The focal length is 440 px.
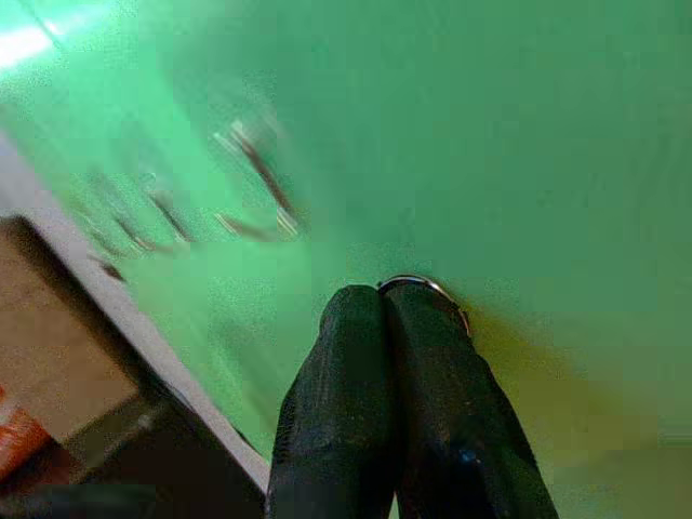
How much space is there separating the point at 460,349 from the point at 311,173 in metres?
0.051

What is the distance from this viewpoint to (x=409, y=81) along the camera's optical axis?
7.2cm

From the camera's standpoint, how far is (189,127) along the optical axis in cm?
12.9

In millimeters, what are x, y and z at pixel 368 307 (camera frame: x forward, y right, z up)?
(88, 4, -11)

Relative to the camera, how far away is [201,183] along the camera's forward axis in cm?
14.6

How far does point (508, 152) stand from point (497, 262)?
22 millimetres

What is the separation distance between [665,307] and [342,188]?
2.45 inches

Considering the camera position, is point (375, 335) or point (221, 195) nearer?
point (375, 335)

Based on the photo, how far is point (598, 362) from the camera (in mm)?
79

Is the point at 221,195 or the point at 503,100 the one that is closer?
the point at 503,100

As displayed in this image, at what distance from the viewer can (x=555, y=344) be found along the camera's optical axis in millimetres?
83

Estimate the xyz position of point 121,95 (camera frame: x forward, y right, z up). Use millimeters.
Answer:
(154, -79, 56)

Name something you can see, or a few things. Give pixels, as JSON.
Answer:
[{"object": "key ring", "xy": [430, 284]}]

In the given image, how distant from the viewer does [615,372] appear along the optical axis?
7.8cm

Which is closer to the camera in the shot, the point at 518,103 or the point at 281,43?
the point at 518,103

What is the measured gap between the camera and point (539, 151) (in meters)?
0.065

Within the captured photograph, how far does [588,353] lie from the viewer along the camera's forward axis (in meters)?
0.079
